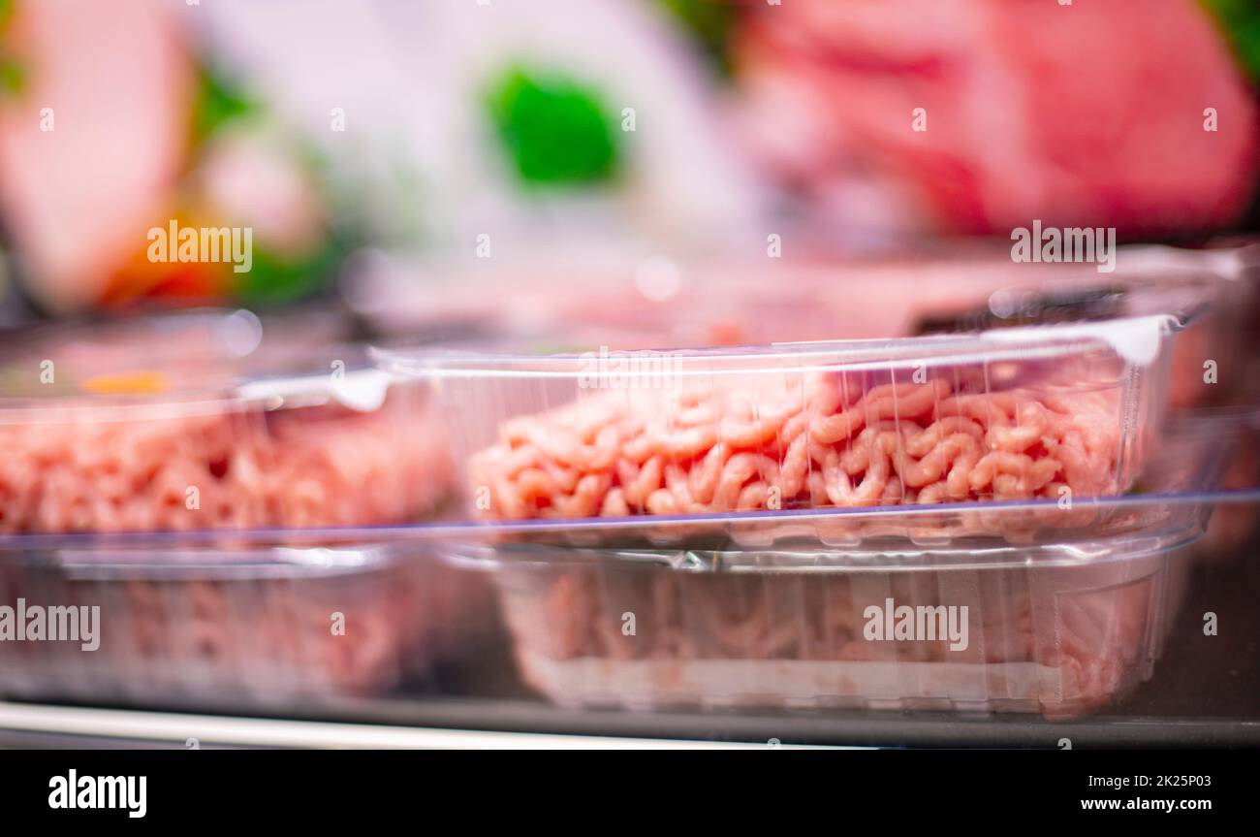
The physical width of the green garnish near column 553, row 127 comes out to six centimetres.
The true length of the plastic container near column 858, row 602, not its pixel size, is seventeen centimetres.
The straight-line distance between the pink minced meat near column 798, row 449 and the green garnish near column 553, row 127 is thirty-one centimetres.
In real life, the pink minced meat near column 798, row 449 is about sixteen centimetres long.
